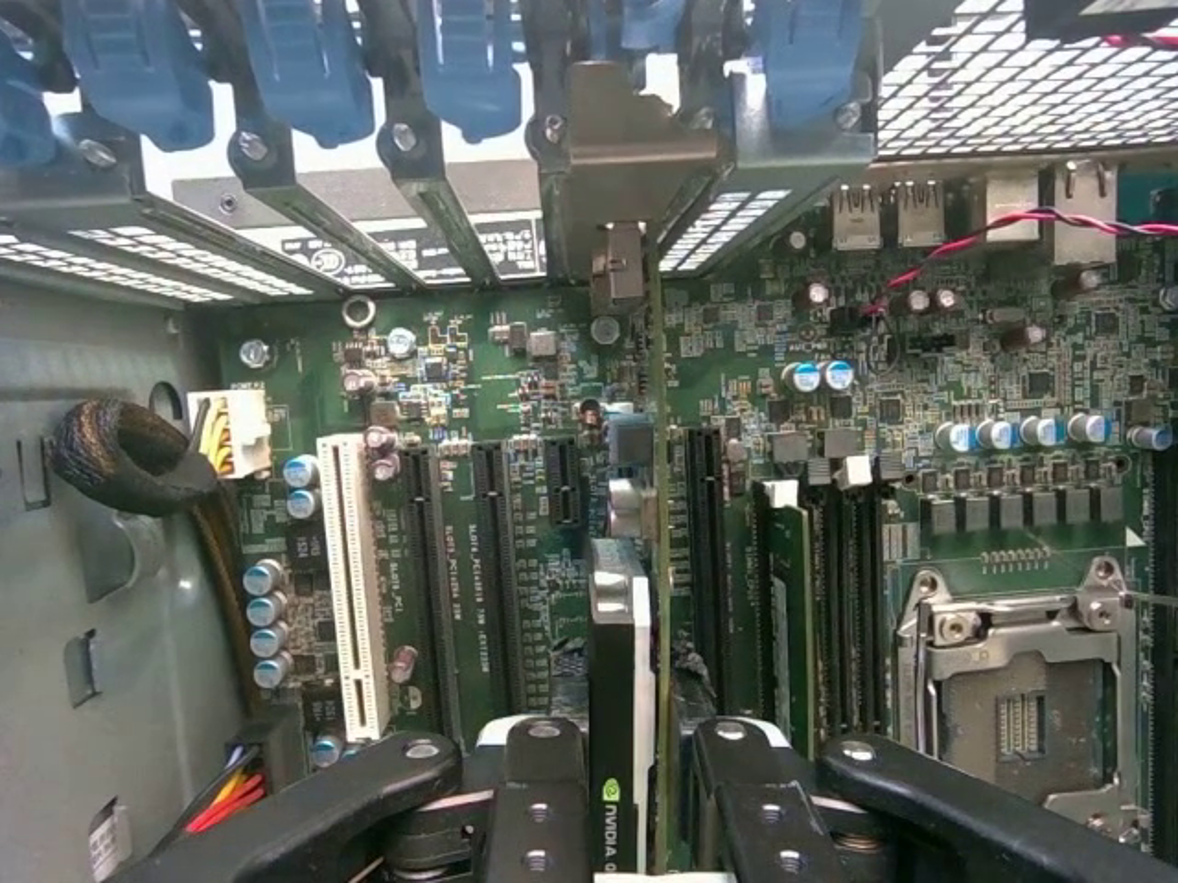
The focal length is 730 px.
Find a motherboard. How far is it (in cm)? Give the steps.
Position in the image: (910, 492)
Opposite edges: (273, 459), (1151, 541)
Size in pixels = sqrt((1151 - 273)**2 + (541 - 459)**2) = 882 px
Real size ~ 26.4 cm
Distance = focal length * real size / size in pixels = 730 * 26.4 / 882 = 21.9 cm
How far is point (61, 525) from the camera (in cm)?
14.8
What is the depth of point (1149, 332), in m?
0.215
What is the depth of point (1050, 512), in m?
0.213
